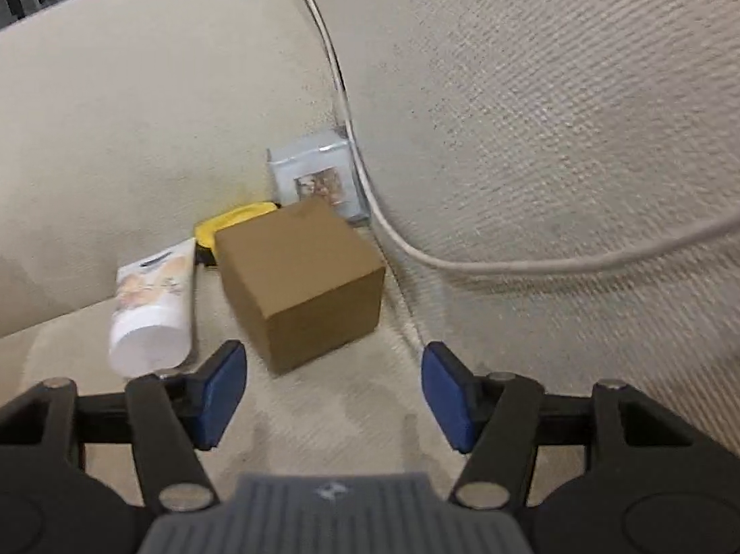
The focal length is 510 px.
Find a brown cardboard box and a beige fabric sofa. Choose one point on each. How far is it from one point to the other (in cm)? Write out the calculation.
Brown cardboard box: at (302, 280), depth ~ 20.8 cm
Beige fabric sofa: at (345, 425), depth ~ 21.0 cm
Offset in the image plane ~ 6.7 cm
Depth offset = 21.0 - 20.8 = 0.2 cm
Distance = sqrt(offset in the image plane**2 + depth offset**2) = sqrt(6.7**2 + 0.2**2) = 6.7 cm
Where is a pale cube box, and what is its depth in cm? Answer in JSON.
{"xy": [319, 182], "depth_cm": 25.4}
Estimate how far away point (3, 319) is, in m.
0.273
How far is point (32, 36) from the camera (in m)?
0.331
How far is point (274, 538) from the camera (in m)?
0.051
